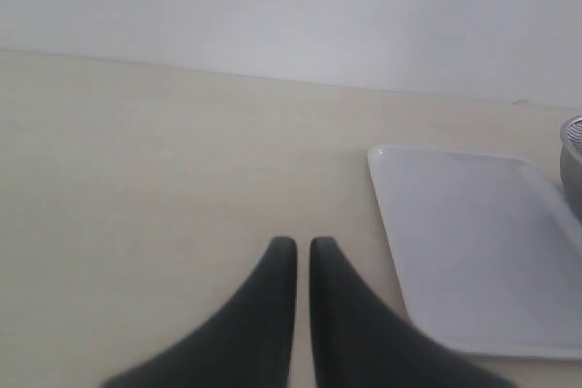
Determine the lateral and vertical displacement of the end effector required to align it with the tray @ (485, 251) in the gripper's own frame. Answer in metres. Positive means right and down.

[0.148, 0.143]

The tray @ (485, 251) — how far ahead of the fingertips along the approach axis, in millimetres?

254

